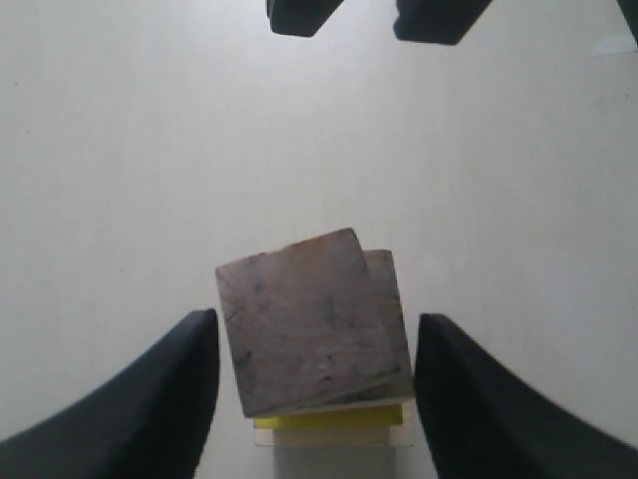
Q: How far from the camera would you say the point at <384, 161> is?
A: About 39.5 centimeters from the camera.
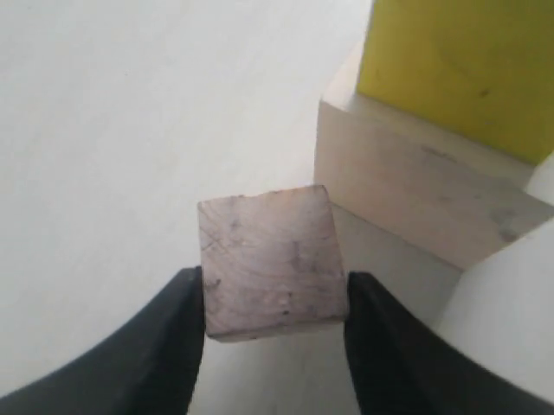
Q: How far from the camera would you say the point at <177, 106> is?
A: About 23.6 centimeters from the camera.
